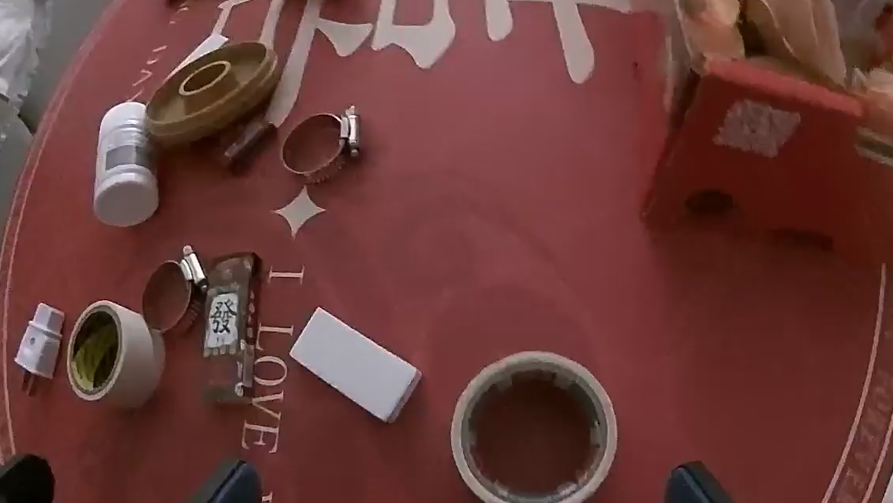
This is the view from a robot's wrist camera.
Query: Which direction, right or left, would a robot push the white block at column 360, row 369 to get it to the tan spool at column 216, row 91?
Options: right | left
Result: left
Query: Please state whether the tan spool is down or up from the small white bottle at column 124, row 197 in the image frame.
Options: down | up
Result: up
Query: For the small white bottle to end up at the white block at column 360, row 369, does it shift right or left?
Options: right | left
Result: right
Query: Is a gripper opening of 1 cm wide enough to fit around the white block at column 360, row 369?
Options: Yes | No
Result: No
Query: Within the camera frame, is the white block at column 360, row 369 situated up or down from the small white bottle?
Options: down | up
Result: down
